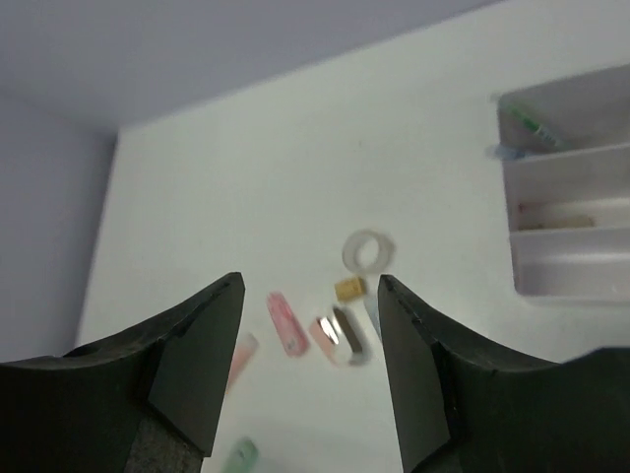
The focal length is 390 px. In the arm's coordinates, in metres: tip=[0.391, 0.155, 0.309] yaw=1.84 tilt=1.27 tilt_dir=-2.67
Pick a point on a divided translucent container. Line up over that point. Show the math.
Divided translucent container: at (574, 191)
Going straight down, the gripper lands at: (477, 334)
Error right in the picture ≈ 0.102 m
Error up in the picture ≈ 0.113 m
Picture right, in the arm's axes = (cos(yaw), sin(yaw)) = (cos(1.84), sin(1.84)) = (-0.266, 0.964)
Picture up, in the arm's axes = (-sin(yaw), cos(yaw)) = (-0.964, -0.266)
Move = error right · picture right + error up · picture up = 0.102 · (-0.266, 0.964) + 0.113 · (-0.964, -0.266) = (-0.136, 0.068) m
Target = tip + move = (0.391, 0.155) + (-0.136, 0.068) = (0.255, 0.223) m
Length of the move = √((-0.136)² + 0.068²) = 0.152 m
Lined up to begin with (within 0.02 m)? 0.152 ≥ 0.02, so no
